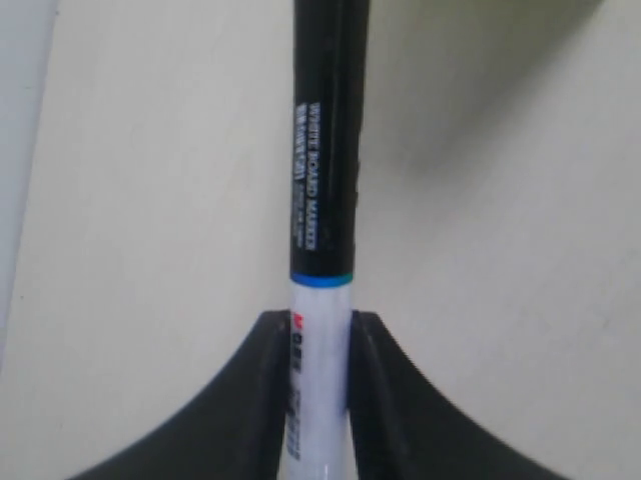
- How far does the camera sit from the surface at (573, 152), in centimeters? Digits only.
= 13.1
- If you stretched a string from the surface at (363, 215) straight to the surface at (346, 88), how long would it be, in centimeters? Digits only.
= 8.6
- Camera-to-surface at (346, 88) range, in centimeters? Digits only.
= 8.8
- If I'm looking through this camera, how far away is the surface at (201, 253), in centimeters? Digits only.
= 22.1
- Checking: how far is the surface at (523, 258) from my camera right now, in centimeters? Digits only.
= 14.1
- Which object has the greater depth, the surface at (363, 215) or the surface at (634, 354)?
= surface at (363, 215)
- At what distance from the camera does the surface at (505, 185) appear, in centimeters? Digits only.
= 14.1
